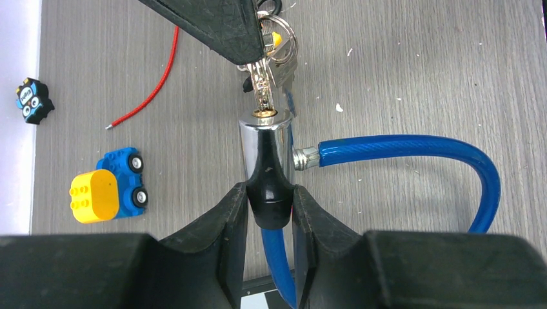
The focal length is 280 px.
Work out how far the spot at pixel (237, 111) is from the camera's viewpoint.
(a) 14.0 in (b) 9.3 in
a

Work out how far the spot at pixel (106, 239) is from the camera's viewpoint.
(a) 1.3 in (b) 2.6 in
a

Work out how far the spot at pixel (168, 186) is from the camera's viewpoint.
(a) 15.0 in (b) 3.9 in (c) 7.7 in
a

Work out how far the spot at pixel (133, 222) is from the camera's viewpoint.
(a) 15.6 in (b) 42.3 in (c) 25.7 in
a

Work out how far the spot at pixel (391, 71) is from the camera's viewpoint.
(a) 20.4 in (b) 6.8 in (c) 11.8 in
c

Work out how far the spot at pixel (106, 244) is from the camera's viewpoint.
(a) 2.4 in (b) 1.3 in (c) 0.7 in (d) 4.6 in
b

